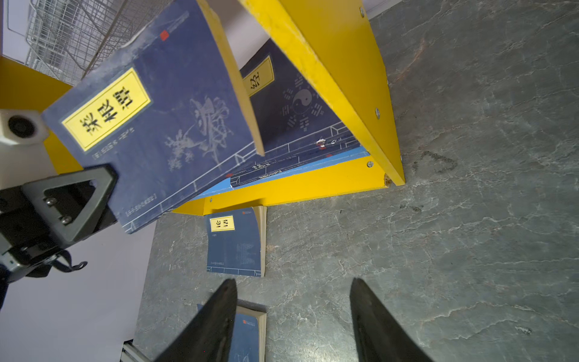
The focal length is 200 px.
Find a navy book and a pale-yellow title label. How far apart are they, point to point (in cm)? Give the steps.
Navy book: pixel (157, 116), depth ≈ 17.2 cm
Pale-yellow title label: pixel (222, 224), depth ≈ 48.5 cm
Gap in the image plane ≈ 16.3 cm
Depth gap = 48.5 - 17.2 = 31.3 cm
Distance = √(gap in the image plane² + depth gap²) = √(16.3² + 31.3²) = 35.3 cm
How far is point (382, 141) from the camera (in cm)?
19.4
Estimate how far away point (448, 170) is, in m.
0.27
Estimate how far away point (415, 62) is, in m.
0.33
